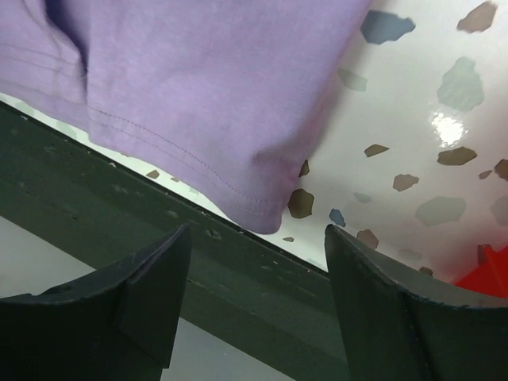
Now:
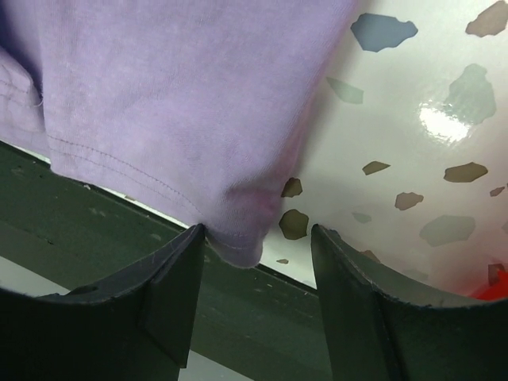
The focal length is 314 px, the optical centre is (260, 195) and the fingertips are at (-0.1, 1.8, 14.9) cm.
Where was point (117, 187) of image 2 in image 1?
[147, 158]
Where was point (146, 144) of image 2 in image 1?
[179, 117]
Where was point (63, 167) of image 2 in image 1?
[99, 138]
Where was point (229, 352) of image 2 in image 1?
[234, 329]
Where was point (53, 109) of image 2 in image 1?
[96, 82]
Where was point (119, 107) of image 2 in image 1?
[156, 81]
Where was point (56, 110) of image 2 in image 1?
[99, 83]
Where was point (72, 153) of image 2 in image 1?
[109, 124]
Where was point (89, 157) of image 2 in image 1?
[124, 129]
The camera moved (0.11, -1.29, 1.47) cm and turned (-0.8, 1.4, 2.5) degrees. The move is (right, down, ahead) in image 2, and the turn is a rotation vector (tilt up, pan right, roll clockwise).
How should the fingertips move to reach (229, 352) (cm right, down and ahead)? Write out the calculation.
In image 1: (234, 329)
Lens distortion: small
Without the rotation = (234, 329) rotated by (0.8, -1.4, -2.5) degrees = (232, 325)
Shift in y = 325 - 352 = -27 px
Pixels from centre = 325 - 195 = 130 px
Depth = (focal length * move down - pixels from centre * move ahead) / shift = (314 * (-1.29) - 130 * 1.47) / (-27) = (-405.06 - 191.1) / (-27) = -596.16 / (-27) = 22.1 cm
Right of the camera ~ -2.2 cm
Down from the camera ~ 11.2 cm
Offset = (right, down, depth) - fingertips = (-2.2, 11.2, 22.1) - (-0.1, 1.8, 14.9) = (-2.1, 9.4, 7.2) cm
Would closing now pinch that exact spot? no
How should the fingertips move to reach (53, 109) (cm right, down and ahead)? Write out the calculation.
In image 1: (96, 82)
Lens distortion: too large to triangulate
Depth ~ 14.2 cm
Right of the camera = (x - centre x) * depth / focal length = (53 - 260) * 14.2 / 314 = -9.4 cm
Down from the camera = (y - centre y) * depth / focal length = (109 - 195) * 14.2 / 314 = -3.9 cm
Offset = (right, down, depth) - fingertips = (-9.4, -3.9, 14.2) - (-0.1, 1.8, 14.9) = (-9.3, -5.7, -0.7) cm
Would closing now pinch that exact spot? no
